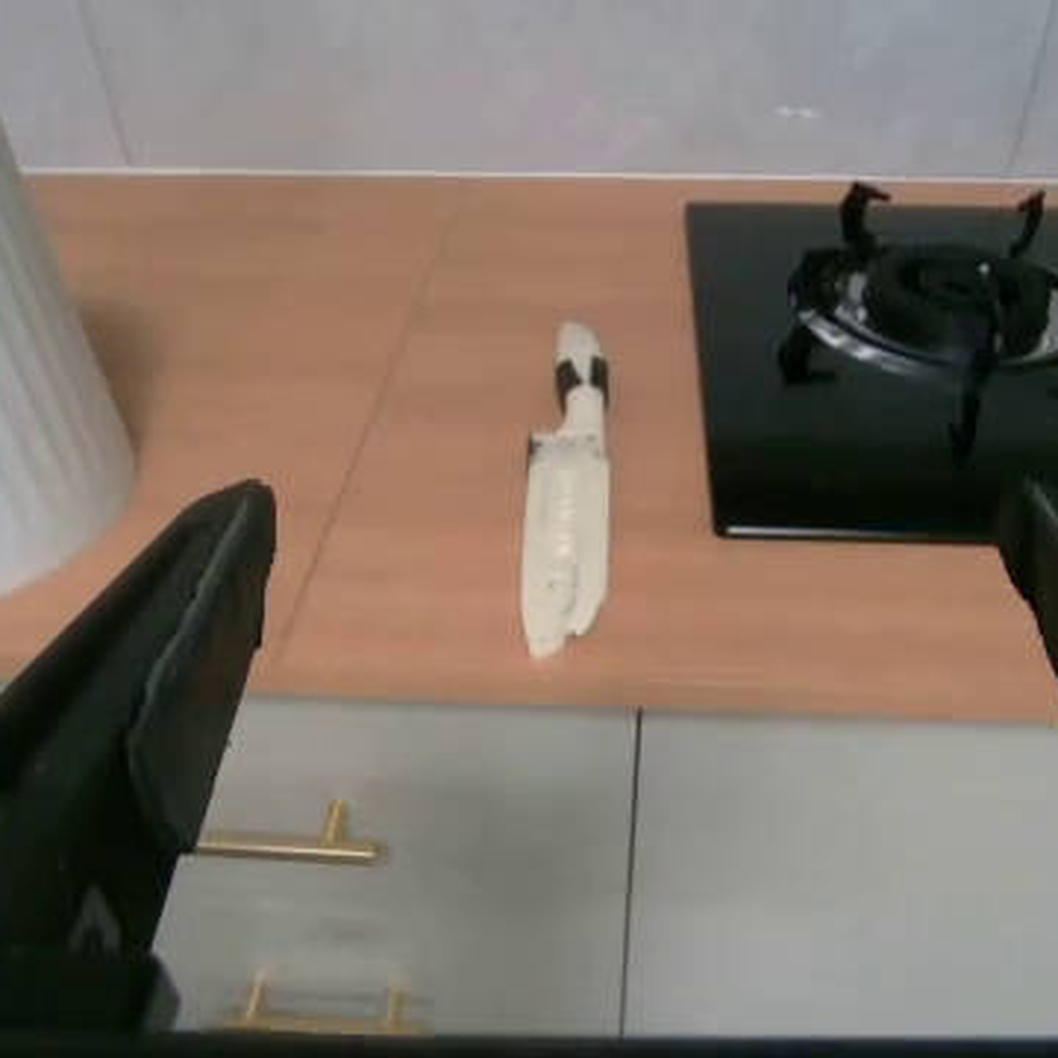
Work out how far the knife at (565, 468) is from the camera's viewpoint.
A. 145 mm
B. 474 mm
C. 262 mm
B
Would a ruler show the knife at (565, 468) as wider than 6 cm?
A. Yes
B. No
B
